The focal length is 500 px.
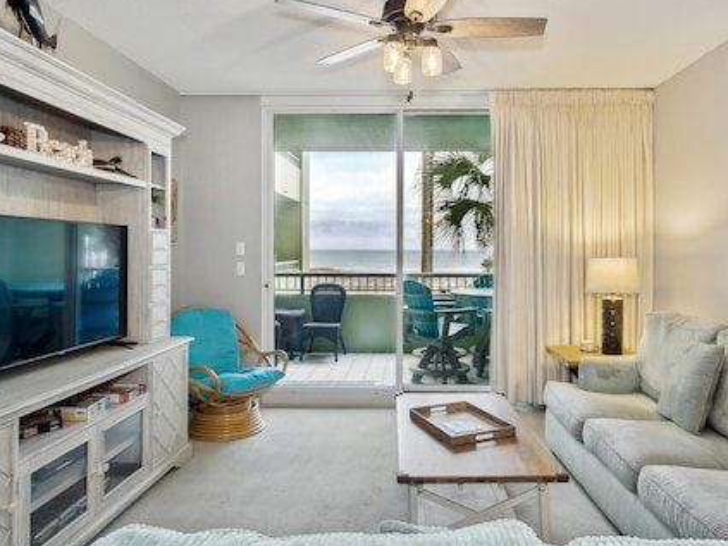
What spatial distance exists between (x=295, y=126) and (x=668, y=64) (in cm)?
292

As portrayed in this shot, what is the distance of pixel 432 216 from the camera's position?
4307 millimetres

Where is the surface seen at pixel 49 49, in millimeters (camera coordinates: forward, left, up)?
(2401, 1458, 1048)

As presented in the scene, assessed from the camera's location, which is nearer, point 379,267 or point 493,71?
point 493,71

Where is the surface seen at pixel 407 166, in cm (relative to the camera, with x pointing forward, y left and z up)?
(426, -38, 92)

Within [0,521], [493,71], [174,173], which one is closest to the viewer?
[0,521]

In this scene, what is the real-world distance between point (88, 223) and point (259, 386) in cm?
153

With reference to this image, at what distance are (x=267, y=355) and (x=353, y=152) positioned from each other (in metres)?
1.84

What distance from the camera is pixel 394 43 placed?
2.23 meters

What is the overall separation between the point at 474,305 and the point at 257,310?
1838 mm

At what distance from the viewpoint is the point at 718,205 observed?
308 centimetres

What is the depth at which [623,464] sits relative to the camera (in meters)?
2.21

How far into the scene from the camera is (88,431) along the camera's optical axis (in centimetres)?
244

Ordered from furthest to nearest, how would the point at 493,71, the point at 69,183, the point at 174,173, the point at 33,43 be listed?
the point at 174,173, the point at 493,71, the point at 69,183, the point at 33,43

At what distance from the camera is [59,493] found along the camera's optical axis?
2.29m

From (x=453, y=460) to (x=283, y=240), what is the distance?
2782 mm

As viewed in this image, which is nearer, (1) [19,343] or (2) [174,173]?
(1) [19,343]

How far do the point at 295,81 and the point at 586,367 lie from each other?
294 centimetres

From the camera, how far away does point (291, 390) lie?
14.3 ft

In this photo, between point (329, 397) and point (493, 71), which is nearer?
point (493, 71)

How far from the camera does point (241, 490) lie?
115 inches

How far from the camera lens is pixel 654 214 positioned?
155 inches

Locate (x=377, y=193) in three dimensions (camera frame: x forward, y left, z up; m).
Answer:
(4.34, -0.13, 0.69)
